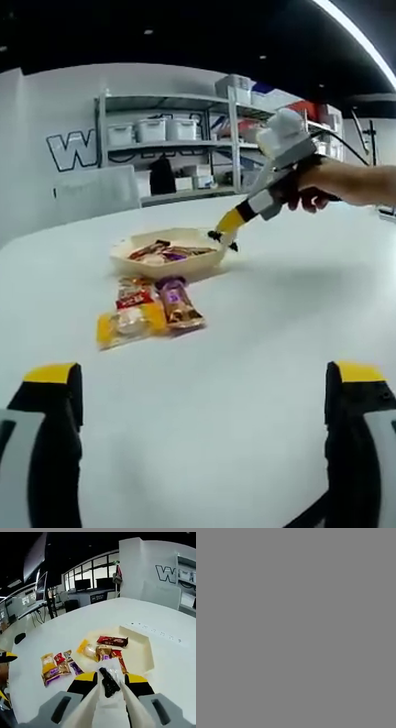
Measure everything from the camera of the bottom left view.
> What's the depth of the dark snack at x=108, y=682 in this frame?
about 10.0 centimetres
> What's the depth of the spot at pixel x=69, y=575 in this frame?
about 466.5 centimetres
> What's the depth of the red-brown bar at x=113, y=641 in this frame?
about 25.1 centimetres
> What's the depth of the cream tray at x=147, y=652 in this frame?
about 19.0 centimetres
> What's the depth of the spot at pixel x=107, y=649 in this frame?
about 21.3 centimetres
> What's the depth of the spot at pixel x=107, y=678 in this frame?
about 10.4 centimetres
